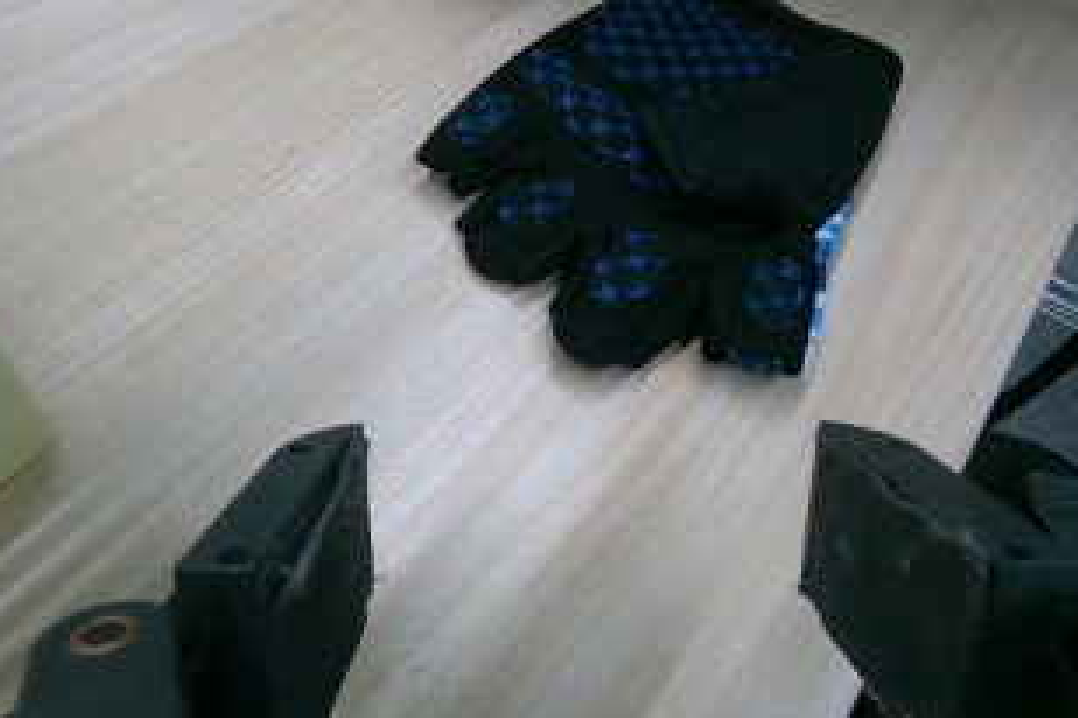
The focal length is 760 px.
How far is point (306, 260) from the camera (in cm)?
15.1
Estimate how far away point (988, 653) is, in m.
0.066
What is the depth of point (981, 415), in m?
0.157
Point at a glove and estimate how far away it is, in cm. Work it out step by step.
Location: (663, 141)
Edge pixels: (458, 111), (834, 233)
Size in pixels = sqrt((834 - 458)^2 + (233 - 111)^2) = 395 px
Actual size ≈ 8.4 cm
Distance from the camera = focal length * actual size / size in pixels = 760 * 8.4 / 395 = 16.2 cm
